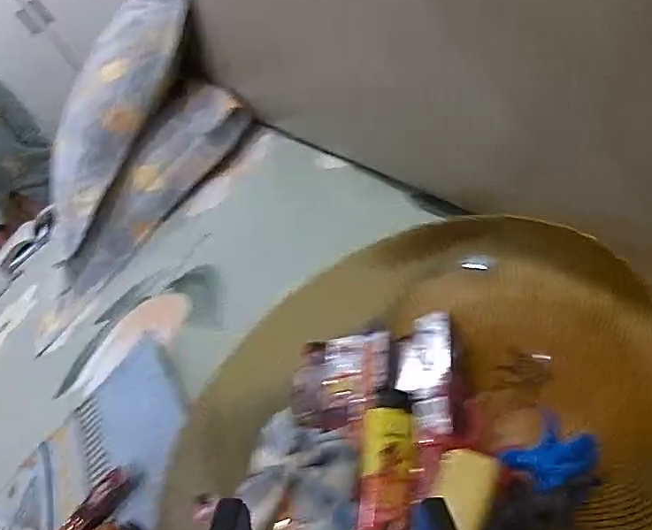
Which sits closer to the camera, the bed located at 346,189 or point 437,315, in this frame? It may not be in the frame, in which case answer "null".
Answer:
point 437,315
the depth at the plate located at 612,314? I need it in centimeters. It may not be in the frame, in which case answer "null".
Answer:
23.9 centimeters
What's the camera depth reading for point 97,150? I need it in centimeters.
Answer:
74.4 centimeters
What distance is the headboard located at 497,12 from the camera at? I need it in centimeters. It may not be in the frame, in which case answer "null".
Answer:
25.0 centimeters
